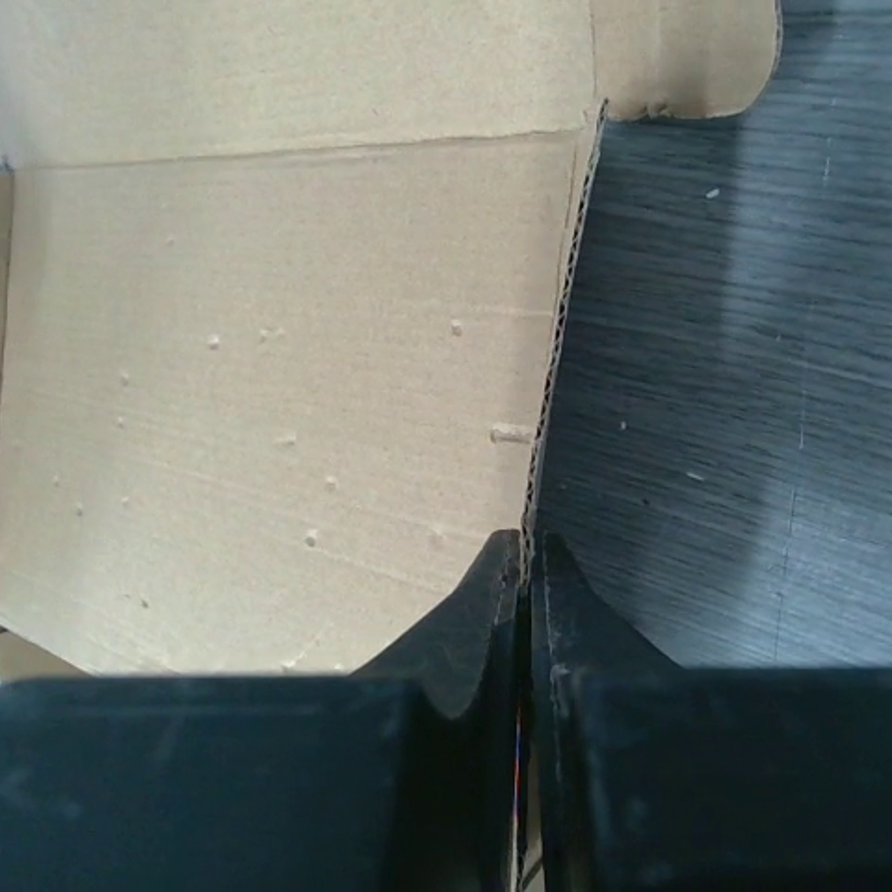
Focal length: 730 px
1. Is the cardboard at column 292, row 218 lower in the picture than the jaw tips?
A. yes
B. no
B
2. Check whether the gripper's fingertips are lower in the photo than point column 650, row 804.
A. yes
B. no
B
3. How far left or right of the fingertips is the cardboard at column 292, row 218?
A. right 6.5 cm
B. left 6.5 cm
B
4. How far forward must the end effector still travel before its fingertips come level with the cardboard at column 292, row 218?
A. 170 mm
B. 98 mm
B
